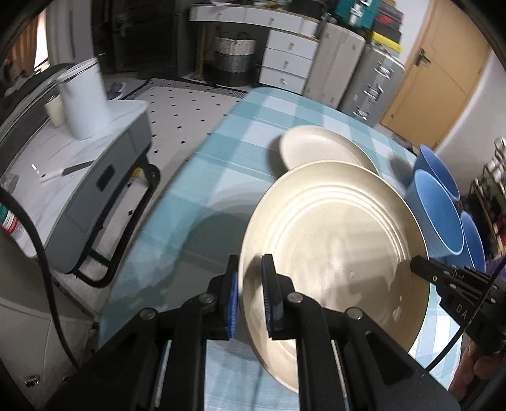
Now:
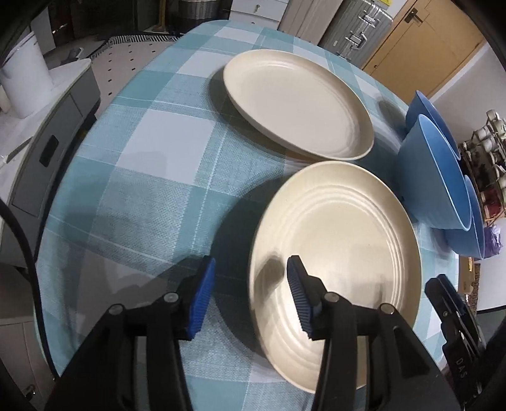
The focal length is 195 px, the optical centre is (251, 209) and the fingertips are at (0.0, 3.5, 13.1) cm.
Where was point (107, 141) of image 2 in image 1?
[198, 187]
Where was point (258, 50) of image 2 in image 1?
[301, 126]
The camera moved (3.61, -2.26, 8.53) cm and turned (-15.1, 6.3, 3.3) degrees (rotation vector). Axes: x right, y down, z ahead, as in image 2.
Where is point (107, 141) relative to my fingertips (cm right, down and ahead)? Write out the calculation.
In image 1: (198, 187)
Lens distortion: too large to triangulate
Estimated depth ≈ 14.1 cm
Right of the camera ≈ -13.8 cm
Down from the camera ≈ -6.6 cm
From the fingertips = (right, down, depth) - fingertips = (-13.8, -6.6, 14.1) - (0.0, 3.5, 13.1) = (-13.8, -10.1, 1.0) cm
Between the fingers? no
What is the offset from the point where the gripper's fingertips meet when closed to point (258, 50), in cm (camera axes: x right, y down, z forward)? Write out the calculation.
In image 1: (301, 126)
Lens distortion: too large to triangulate
Estimated depth ≈ 19.7 cm
Right of the camera ≈ 1.1 cm
Down from the camera ≈ -21.6 cm
From the fingertips = (right, down, depth) - fingertips = (1.1, -21.6, 19.7) - (0.0, 3.5, 13.1) = (1.1, -25.1, 6.6) cm
Between the fingers? no
